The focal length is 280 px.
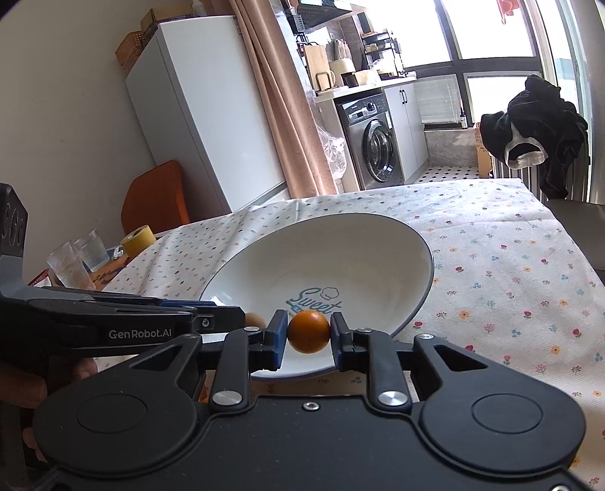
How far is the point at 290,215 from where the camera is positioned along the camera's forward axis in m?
0.452

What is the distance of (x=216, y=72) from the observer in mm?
911

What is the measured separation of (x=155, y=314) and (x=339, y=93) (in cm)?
161.6

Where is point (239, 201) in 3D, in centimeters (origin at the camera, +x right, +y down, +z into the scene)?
(-28.4, -19.0, 109.3)

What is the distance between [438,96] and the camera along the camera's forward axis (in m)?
2.198

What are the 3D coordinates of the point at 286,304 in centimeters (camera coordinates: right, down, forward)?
(-2.2, 5.1, 25.8)

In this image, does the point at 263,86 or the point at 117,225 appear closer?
the point at 263,86

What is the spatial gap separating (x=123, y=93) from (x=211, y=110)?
657 mm

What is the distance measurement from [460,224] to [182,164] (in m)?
1.122

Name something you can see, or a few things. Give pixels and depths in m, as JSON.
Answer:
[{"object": "white plate", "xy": [416, 242], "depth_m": 0.224}, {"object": "small orange fruit", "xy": [308, 331], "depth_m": 0.125}]

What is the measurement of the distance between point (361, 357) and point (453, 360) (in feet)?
0.103

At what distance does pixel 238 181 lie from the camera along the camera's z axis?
3.534 feet

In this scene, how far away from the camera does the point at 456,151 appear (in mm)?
2327

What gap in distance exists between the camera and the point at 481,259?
0.226 metres

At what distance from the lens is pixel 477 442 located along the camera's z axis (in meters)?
0.037

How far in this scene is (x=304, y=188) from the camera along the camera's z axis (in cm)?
128.4

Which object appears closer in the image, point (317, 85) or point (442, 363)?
point (442, 363)

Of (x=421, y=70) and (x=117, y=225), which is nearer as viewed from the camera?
(x=117, y=225)
